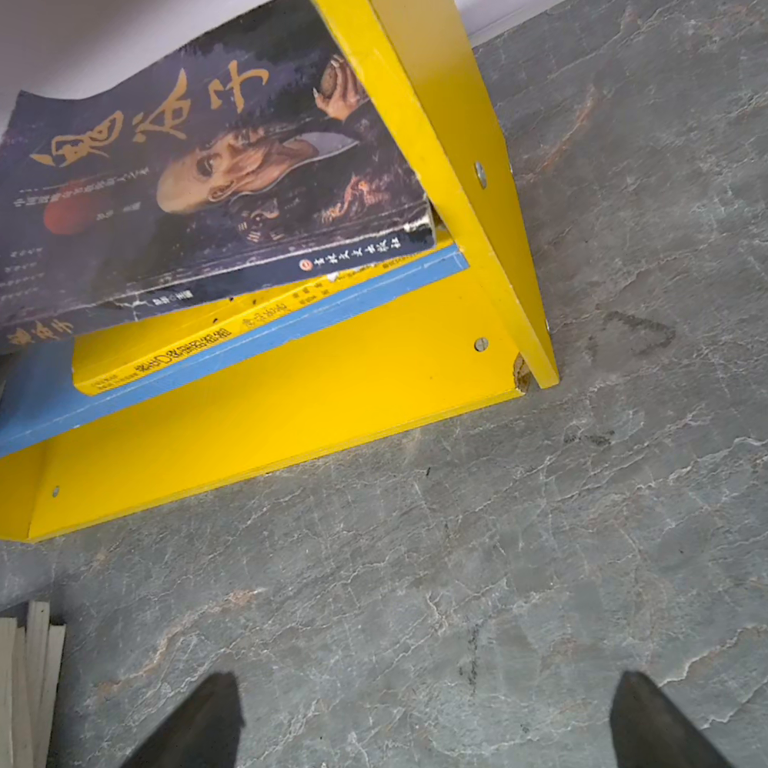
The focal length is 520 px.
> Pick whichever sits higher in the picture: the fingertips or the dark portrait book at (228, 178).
The dark portrait book at (228, 178).
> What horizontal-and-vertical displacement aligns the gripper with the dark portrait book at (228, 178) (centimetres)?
Left by 7.8 cm, up by 7.0 cm.
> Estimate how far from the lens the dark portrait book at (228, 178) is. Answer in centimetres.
21.6 cm.
